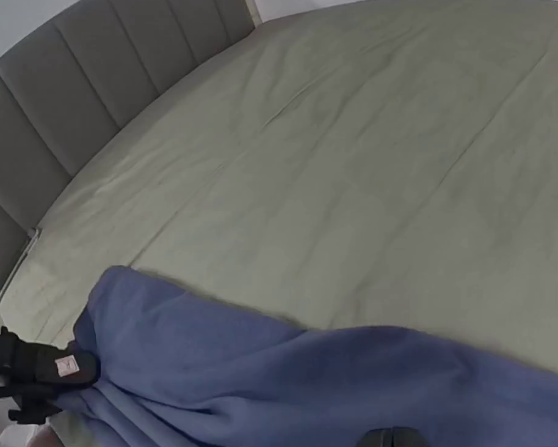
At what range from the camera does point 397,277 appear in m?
0.217

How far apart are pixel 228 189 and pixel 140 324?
166mm

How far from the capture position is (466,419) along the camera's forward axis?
13.3cm

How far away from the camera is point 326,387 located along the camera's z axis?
17.4 centimetres

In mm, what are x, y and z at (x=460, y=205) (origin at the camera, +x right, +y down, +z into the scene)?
(133, -17, 236)

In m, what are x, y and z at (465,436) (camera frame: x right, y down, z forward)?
(0.086, 0.103, 0.128)

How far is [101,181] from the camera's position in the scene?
23.91 inches

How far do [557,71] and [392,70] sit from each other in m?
0.226

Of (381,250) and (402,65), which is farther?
(402,65)

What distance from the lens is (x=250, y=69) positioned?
0.683 m

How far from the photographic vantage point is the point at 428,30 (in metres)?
0.547

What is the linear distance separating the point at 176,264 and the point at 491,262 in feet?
0.892

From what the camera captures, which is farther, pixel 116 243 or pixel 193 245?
pixel 116 243

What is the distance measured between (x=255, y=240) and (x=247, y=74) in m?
0.473

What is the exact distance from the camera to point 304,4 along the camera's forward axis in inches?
41.13

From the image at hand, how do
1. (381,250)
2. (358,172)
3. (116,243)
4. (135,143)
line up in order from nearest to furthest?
(381,250), (358,172), (116,243), (135,143)

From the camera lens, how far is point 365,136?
13.55 inches

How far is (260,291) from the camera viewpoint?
260 mm

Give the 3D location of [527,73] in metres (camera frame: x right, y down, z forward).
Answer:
(0.293, -0.212, 0.342)

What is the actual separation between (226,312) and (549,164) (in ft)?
0.934

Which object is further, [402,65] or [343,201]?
[402,65]

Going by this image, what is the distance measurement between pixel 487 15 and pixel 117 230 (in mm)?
754

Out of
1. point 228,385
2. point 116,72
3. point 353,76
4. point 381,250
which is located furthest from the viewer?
point 116,72
